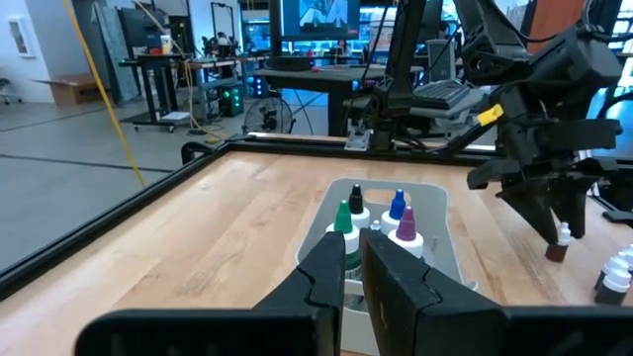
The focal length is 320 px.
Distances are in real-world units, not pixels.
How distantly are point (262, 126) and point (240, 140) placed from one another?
8.425 ft

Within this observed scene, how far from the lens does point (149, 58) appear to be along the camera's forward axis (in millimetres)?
3513

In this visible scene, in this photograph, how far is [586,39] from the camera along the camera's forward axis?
0.35 metres

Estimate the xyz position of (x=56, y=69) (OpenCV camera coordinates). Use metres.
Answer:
(-3.932, -1.670, 4.749)

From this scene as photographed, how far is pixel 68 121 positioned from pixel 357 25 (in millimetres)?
4591

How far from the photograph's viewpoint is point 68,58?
15.869ft

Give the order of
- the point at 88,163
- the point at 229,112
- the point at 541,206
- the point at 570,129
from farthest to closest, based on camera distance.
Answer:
the point at 229,112 → the point at 88,163 → the point at 541,206 → the point at 570,129

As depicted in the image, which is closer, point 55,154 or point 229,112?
point 55,154

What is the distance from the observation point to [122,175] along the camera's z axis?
2645 mm

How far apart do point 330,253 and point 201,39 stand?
16.310 ft

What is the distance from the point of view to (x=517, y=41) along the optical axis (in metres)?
0.43

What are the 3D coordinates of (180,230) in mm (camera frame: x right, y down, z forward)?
(-193, 70, 446)

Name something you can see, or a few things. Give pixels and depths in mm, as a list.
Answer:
- tray (441, 227): 368 mm

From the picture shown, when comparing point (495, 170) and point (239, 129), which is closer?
point (495, 170)

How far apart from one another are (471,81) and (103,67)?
5.57 m

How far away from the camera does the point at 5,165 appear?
9.259 feet

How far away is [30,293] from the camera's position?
33.1 cm

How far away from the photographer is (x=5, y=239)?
179.1cm
